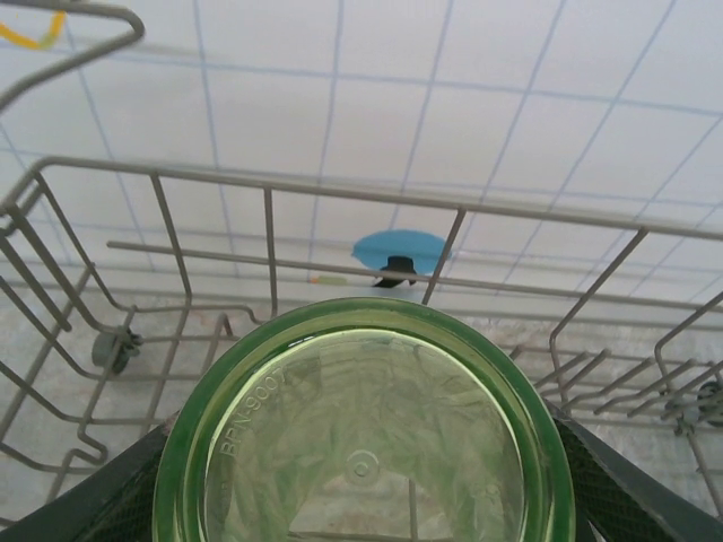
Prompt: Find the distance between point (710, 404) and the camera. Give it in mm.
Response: 330 mm

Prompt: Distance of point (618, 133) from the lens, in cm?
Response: 31.1 cm

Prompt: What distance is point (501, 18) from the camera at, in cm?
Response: 25.2 cm

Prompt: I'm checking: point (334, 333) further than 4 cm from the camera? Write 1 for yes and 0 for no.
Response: 1

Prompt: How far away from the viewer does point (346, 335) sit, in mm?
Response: 96 mm

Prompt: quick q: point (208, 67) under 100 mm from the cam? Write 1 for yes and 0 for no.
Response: 0

